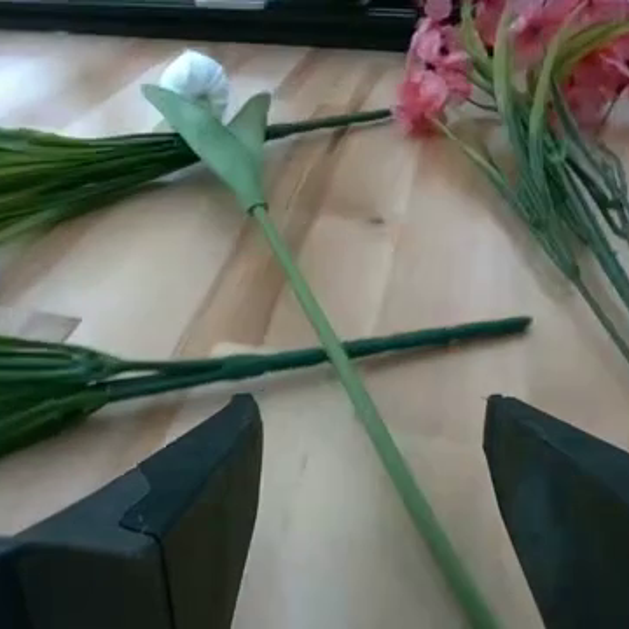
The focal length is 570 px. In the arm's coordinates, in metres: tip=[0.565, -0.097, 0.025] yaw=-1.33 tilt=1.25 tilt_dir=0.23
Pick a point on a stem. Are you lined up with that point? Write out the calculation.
Stem: at (446, 559)
Spot straight below the gripper: (368, 494)
Gap right in the picture ~ 0.015 m
Gap up in the picture ~ -0.016 m
Picture right, in the arm's axes = (cos(yaw), sin(yaw)) = (cos(-1.33), sin(-1.33)) = (0.238, -0.971)
Picture up, in the arm's axes = (-sin(yaw), cos(yaw)) = (0.971, 0.238)
Move = gap right * picture right + gap up * picture up = 0.015 * (0.238, -0.971) + (-0.016) * (0.971, 0.238) = (-0.012, -0.018) m
Goal = tip + move = (0.565, -0.097) + (-0.012, -0.018) = (0.553, -0.115) m
Distance to move = sqrt((-0.012)**2 + (-0.018)**2) = 0.022 m
Lined up (within 0.02 m)? 0.022 >= 0.02, so no
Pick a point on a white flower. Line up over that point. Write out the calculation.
White flower: at (193, 76)
Spot straight below the gripper: (368, 494)
Gap right in the picture ~ -0.070 m
Gap up in the picture ~ 0.191 m
Picture right, in the arm's axes = (cos(yaw), sin(yaw)) = (cos(-1.33), sin(-1.33)) = (0.238, -0.971)
Picture up, in the arm's axes = (-sin(yaw), cos(yaw)) = (0.971, 0.238)
Move = gap right * picture right + gap up * picture up = -0.070 * (0.238, -0.971) + 0.191 * (0.971, 0.238) = (0.169, 0.113) m
Goal = tip + move = (0.565, -0.097) + (0.169, 0.113) = (0.734, 0.016) m
Distance to move = sqrt(0.169**2 + 0.113**2) = 0.203 m
Lined up already (within 0.02 m)? 0.203 >= 0.02, so no
